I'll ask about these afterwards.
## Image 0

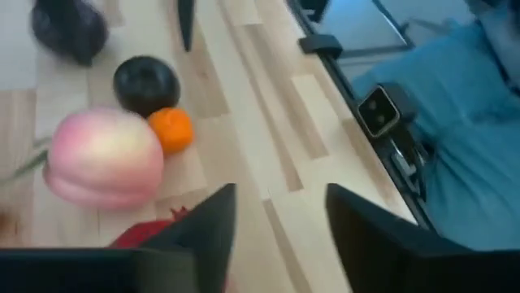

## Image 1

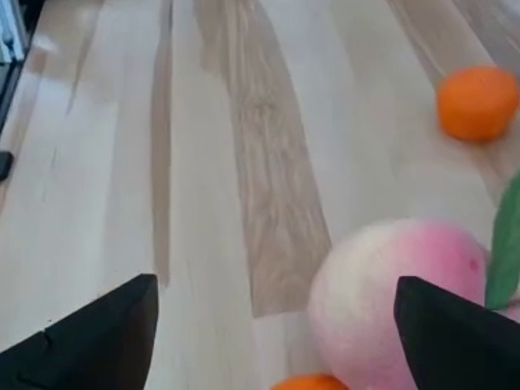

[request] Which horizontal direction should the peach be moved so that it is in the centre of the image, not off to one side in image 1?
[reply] Left
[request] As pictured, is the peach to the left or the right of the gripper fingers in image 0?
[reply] Left
